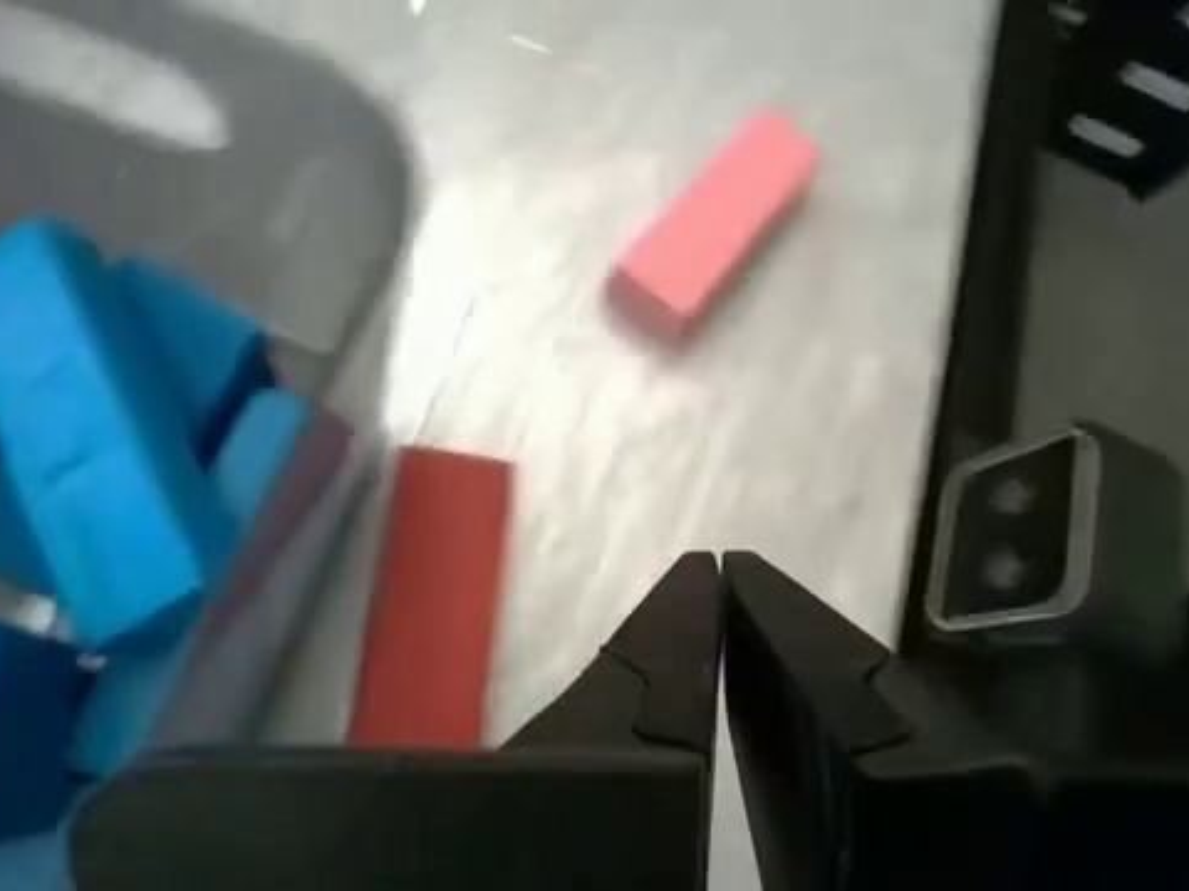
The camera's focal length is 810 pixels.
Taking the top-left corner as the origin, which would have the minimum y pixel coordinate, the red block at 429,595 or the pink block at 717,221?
The pink block.
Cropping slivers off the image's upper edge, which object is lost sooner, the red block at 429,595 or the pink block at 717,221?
The pink block.
